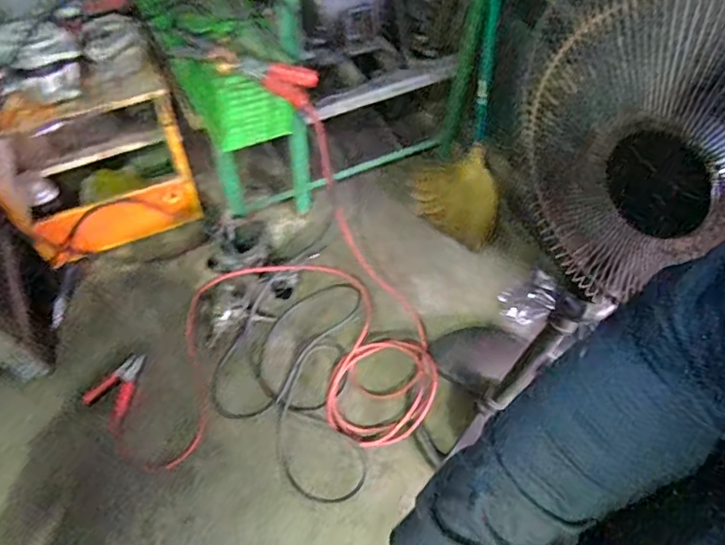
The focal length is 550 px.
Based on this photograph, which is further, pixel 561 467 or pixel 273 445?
pixel 273 445

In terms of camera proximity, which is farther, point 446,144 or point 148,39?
point 446,144

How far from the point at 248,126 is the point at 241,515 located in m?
0.862

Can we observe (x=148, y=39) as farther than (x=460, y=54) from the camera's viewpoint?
No

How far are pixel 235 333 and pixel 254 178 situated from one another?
55.4cm

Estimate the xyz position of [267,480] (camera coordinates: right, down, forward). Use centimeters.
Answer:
(-21.4, 47.0, 124.8)

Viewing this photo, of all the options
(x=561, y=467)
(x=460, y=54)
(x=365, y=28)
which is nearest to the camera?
(x=561, y=467)

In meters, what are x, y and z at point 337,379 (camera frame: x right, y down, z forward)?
(-0.062, 0.265, 1.366)

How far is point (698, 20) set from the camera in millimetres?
425

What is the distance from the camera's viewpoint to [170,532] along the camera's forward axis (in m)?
1.202

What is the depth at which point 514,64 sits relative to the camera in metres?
1.531

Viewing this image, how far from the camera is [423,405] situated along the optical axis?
1.314 m

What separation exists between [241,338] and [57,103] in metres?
0.670

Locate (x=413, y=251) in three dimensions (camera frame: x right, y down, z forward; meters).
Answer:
(0.151, -0.062, 1.642)

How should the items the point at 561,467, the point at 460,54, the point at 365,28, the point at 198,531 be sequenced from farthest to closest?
1. the point at 460,54
2. the point at 365,28
3. the point at 198,531
4. the point at 561,467

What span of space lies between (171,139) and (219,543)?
3.100 feet

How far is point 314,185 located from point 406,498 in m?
0.860

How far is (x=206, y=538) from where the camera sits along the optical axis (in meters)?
1.197

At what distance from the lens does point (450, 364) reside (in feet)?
4.432

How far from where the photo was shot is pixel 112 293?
1.459 m

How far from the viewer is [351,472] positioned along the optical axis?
4.148ft

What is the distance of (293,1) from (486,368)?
92.0cm

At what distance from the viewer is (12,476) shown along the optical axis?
49.63 inches
